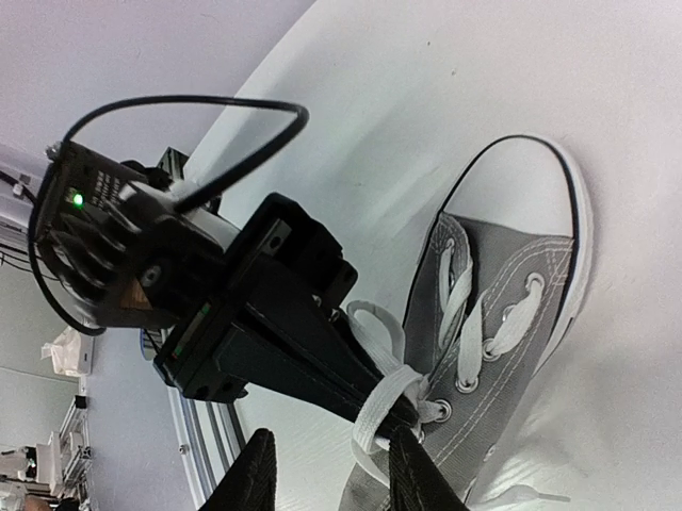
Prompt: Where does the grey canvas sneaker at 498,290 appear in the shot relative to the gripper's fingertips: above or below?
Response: above

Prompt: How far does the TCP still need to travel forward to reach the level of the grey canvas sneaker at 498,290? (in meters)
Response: 0.060

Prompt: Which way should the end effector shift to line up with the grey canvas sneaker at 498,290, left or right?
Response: right

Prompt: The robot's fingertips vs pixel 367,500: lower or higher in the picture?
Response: higher

